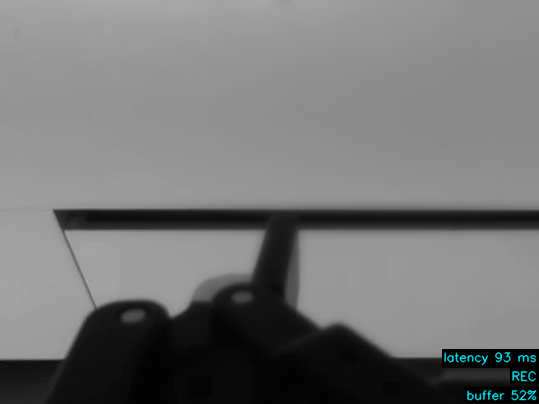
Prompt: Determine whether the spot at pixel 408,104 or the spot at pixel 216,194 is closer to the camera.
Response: The spot at pixel 408,104 is the nearer one.

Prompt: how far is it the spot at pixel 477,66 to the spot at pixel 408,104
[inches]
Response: It's about 1.8 inches.

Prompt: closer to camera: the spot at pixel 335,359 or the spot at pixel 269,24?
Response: The spot at pixel 335,359 is in front.

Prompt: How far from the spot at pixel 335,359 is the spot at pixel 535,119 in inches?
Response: It's about 12.4 inches.

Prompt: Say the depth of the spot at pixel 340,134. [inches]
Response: About 15.0 inches from the camera.

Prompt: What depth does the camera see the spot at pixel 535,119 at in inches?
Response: 14.0 inches.

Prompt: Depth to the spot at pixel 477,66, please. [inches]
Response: Depth: 13.3 inches.

